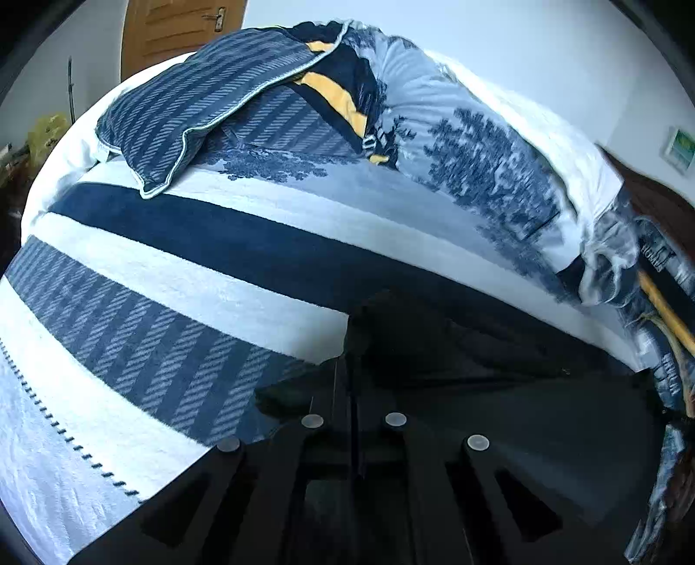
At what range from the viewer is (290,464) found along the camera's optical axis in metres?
0.06

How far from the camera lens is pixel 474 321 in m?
0.30

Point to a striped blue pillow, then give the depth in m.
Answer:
(204, 100), 0.281 m

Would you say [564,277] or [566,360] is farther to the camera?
[564,277]

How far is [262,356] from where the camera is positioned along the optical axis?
0.21m

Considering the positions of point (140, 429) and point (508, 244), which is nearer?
point (140, 429)

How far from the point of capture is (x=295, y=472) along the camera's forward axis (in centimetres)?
5.8

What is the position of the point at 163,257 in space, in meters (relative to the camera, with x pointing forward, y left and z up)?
(0.245, 0.203, 0.046)

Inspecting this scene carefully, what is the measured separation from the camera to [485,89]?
384 mm

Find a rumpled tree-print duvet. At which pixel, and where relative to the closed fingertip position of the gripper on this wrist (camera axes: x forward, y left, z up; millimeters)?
(478, 152), offset (270, -246, 307)

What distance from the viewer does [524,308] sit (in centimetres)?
34.5

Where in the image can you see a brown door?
(173, 31)

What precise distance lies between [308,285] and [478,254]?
0.930 ft

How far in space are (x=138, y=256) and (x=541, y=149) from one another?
694 mm

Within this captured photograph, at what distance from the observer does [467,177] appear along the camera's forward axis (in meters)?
0.43

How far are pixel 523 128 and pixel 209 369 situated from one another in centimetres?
64.6

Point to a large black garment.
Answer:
[500, 391]

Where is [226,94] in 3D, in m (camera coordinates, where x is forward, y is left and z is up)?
(0.296, 0.187, 0.319)

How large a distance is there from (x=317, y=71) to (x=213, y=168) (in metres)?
0.26

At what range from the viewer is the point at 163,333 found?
7.79 inches

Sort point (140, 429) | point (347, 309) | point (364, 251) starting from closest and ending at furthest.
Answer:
1. point (140, 429)
2. point (347, 309)
3. point (364, 251)
